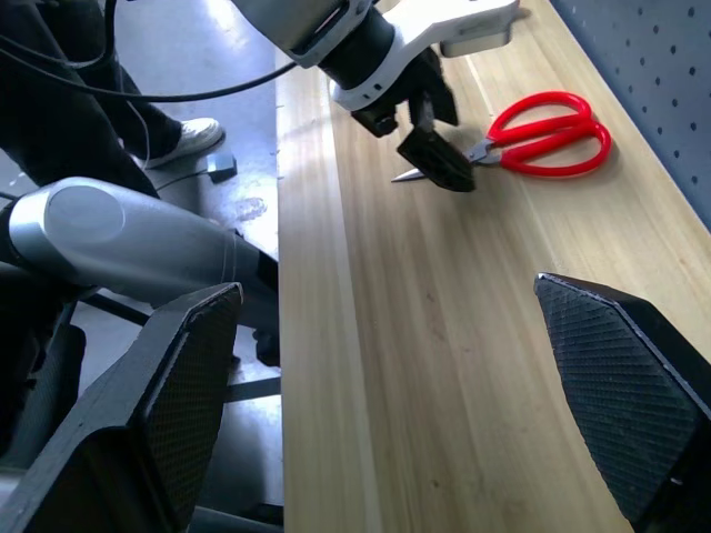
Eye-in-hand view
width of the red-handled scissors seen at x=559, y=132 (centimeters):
8.6
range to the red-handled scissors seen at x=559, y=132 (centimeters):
33.6
